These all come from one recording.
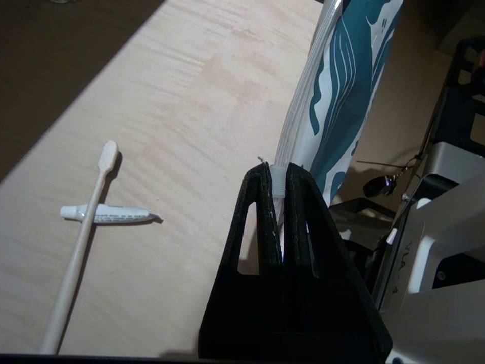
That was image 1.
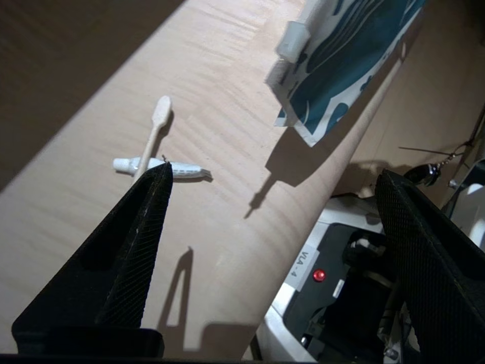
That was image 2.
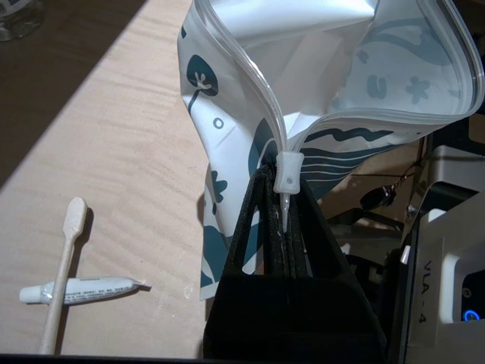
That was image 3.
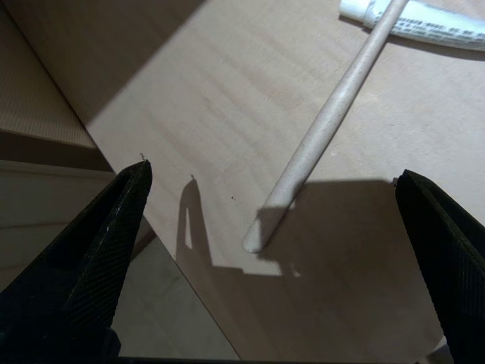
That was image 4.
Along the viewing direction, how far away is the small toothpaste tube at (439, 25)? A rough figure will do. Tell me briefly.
Its depth is about 5 in.
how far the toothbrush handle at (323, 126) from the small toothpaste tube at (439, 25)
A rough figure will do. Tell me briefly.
They're about 2 in apart.
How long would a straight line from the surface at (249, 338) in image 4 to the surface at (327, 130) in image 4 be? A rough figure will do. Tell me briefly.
roughly 4 in
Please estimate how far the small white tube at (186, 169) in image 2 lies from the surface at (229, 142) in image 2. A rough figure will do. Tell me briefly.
Approximately 2 in.
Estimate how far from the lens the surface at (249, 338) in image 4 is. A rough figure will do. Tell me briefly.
That's 6 in.
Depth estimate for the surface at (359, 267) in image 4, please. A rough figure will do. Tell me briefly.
5 in, roughly.
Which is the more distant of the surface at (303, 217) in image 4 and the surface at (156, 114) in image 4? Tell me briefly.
Probably the surface at (156, 114) in image 4.
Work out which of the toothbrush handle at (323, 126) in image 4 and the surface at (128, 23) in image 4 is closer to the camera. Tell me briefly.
It looks like the toothbrush handle at (323, 126) in image 4 is nearer.
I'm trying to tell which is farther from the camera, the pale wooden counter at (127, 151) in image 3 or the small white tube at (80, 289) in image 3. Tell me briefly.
It would be the pale wooden counter.
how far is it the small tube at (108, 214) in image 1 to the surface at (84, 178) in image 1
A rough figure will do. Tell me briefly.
Close to 2 in.
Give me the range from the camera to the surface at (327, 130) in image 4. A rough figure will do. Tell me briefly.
5 in.
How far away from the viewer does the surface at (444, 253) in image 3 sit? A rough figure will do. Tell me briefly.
I'd estimate 12 in.
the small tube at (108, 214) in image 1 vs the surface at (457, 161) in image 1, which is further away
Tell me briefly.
It would be the surface at (457, 161) in image 1.
